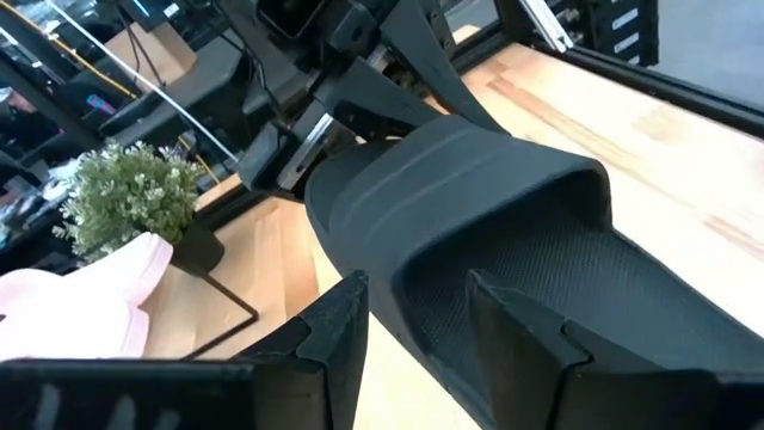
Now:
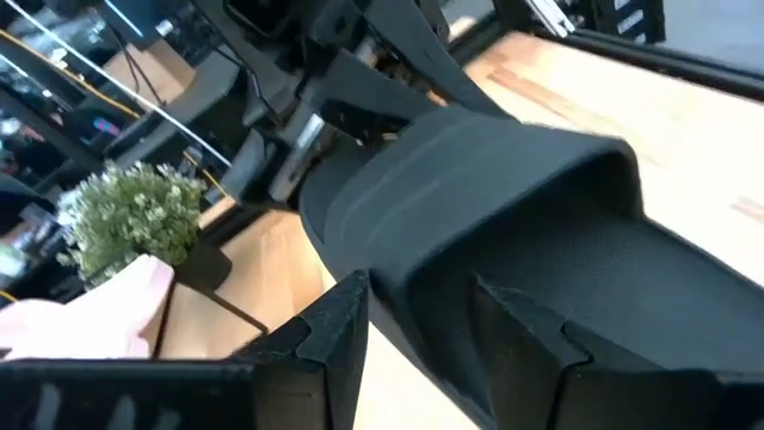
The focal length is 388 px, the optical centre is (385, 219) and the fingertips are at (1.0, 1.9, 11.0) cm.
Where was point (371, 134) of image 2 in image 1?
[376, 135]
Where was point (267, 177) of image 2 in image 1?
[277, 166]
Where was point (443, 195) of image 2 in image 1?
[440, 197]
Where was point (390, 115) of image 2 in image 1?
[396, 120]
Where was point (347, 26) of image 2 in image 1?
[363, 35]
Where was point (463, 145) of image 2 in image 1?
[461, 153]
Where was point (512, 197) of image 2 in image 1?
[499, 202]
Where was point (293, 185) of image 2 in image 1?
[299, 176]
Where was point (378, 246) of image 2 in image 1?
[379, 239]
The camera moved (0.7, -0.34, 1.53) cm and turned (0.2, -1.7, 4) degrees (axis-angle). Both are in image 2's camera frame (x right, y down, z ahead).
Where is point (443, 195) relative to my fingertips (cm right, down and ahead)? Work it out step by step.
Same point in image 1: (440, 197)
Lens distortion: small
Corrected for the turn = (440, 197) rotated by (-0.2, 1.7, -4) degrees = (450, 194)
Shift in x = 450 − 443 = 7 px, too small to triangulate
Depth ≈ 10.9 cm
Right of the camera = (x − centre x) × depth ÷ focal length = (443 − 385) × 10.9 ÷ 388 = 1.6 cm
Down from the camera = (y − centre y) × depth ÷ focal length = (195 − 219) × 10.9 ÷ 388 = -0.7 cm
Offset = (right, down, depth) − fingertips = (1.6, -0.7, 10.9) − (1.0, 1.9, 11.0) = (0.6, -2.6, -0.1) cm
Between the fingers? no
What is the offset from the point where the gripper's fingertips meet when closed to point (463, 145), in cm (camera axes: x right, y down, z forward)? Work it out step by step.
Same point in image 1: (461, 153)
Lens distortion: small, but the point shifts too little to triangulate reliably
Depth ≈ 12.2 cm
Right of the camera = (x − centre x) × depth ÷ focal length = (463 − 385) × 12.2 ÷ 388 = 2.5 cm
Down from the camera = (y − centre y) × depth ÷ focal length = (145 − 219) × 12.2 ÷ 388 = -2.3 cm
Offset = (right, down, depth) − fingertips = (2.5, -2.3, 12.2) − (1.0, 1.9, 11.0) = (1.5, -4.2, 1.2) cm
Between the fingers? no
